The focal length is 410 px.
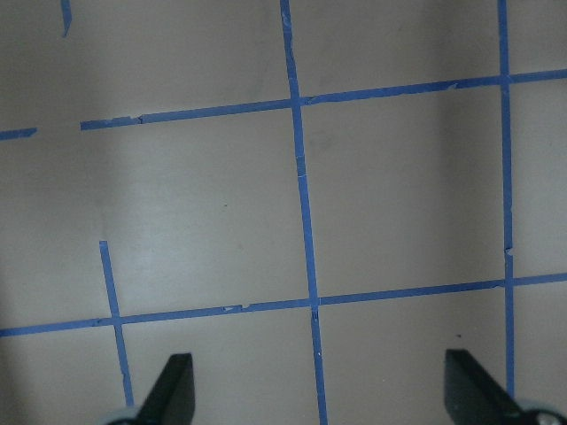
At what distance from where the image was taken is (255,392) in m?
0.526

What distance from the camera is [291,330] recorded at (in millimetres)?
512

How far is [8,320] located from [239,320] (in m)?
0.290

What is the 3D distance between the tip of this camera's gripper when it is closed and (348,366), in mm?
390

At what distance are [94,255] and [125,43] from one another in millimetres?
250

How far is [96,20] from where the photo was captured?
0.458 m

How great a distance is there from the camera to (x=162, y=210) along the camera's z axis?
0.491 m

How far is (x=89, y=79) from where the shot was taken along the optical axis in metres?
0.468

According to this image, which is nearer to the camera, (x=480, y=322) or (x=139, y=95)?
(x=139, y=95)

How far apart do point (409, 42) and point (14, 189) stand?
489mm

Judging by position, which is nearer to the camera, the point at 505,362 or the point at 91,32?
the point at 91,32

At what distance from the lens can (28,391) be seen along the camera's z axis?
52.8 cm

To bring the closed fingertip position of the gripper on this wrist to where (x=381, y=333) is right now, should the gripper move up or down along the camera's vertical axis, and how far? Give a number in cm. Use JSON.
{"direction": "down", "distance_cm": 9.3}

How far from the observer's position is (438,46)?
1.507ft

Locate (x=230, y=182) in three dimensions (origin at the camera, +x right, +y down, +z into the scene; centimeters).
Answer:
(-6.4, -3.5, 48.5)

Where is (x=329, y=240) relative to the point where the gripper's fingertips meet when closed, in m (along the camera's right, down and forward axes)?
(0.041, -0.024, 0.335)

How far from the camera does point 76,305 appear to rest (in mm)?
509

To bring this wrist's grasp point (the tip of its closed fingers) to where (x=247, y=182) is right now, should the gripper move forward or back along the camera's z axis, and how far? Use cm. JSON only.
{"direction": "forward", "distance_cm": 32.5}

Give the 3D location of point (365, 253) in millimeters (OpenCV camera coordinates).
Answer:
(96, 50, 497)

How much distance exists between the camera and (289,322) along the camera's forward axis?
511mm

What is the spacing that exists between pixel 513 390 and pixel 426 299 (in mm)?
169

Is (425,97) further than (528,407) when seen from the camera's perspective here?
No

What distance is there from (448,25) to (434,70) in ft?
0.165

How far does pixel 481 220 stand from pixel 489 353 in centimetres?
17.1

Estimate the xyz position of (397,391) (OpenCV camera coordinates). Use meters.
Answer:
(0.142, 0.228, 0.524)
